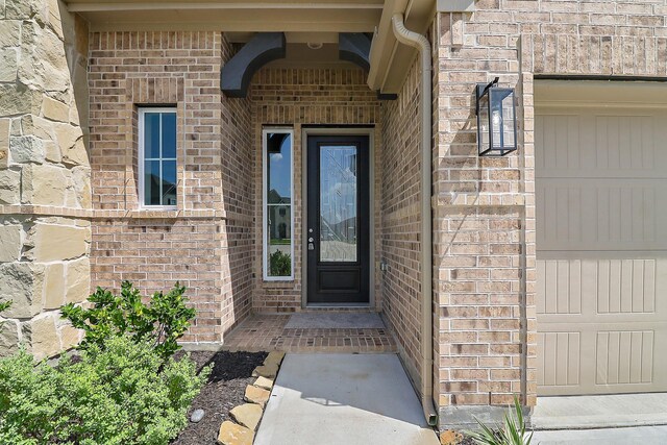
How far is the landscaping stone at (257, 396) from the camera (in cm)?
260.4
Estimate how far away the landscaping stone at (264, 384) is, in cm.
277.5
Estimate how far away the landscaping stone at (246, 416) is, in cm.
236.5
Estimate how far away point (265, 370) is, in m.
2.975
